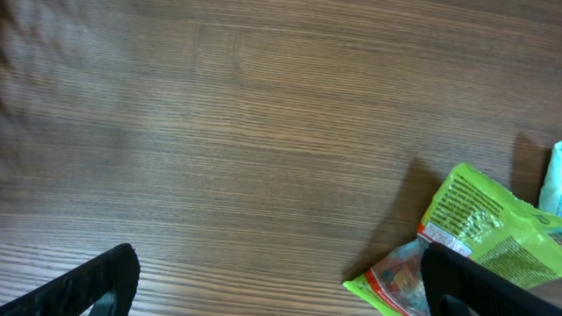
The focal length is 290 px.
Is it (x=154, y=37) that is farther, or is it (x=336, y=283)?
(x=336, y=283)

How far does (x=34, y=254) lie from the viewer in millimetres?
263

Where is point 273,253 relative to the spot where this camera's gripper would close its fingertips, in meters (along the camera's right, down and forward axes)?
(-0.007, 0.057, 0.180)

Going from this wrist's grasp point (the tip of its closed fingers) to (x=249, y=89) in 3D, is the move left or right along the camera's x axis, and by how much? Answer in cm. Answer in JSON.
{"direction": "left", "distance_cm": 2.8}

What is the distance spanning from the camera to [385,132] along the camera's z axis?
27.1 cm

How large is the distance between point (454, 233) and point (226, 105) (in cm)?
23.0

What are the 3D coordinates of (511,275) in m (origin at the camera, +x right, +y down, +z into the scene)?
(0.204, 0.103, 0.250)

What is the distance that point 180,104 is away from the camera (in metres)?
0.259

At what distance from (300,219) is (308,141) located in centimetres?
7.5

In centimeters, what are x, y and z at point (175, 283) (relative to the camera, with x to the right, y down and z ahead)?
(-10.3, 12.0, 27.2)

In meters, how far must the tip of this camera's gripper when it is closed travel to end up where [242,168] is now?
0.177

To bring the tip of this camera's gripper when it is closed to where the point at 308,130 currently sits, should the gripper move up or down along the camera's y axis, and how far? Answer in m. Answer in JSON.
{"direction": "up", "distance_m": 0.060}

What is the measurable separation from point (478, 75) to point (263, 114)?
8.24 inches

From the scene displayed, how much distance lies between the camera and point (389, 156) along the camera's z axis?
27.3 centimetres

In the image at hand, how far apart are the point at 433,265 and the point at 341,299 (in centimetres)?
22.2

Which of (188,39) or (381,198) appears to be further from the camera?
(381,198)

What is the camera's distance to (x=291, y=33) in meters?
0.259

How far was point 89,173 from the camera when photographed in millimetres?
260

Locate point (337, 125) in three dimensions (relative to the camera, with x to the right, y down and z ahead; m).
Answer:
(0.052, -0.032, 0.268)

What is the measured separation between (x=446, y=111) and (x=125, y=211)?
319 millimetres

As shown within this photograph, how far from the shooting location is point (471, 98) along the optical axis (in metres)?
0.273

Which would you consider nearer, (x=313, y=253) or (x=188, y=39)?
(x=188, y=39)

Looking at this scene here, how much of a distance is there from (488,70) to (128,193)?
0.361 m

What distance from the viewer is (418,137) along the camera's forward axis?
0.273 metres

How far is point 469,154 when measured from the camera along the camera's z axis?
0.277 m
